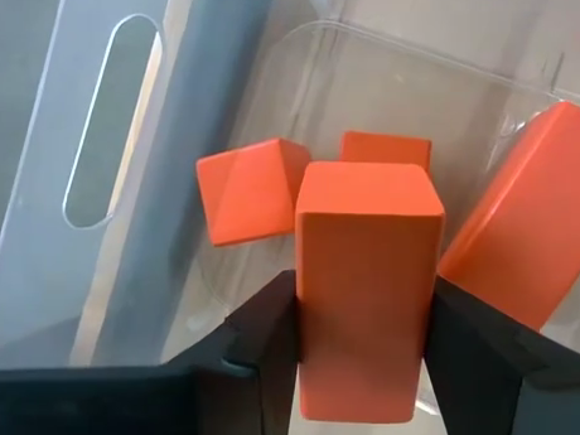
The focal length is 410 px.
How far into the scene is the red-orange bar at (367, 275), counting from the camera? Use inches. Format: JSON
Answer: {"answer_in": 3.3}
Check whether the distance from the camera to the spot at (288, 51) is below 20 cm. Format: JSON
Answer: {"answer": true}
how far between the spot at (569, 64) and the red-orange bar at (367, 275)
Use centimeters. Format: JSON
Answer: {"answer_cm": 10.6}
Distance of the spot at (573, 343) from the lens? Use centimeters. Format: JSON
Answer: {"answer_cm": 13.0}
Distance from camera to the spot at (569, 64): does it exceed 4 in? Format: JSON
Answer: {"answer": true}
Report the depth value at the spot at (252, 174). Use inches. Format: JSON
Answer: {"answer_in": 5.1}
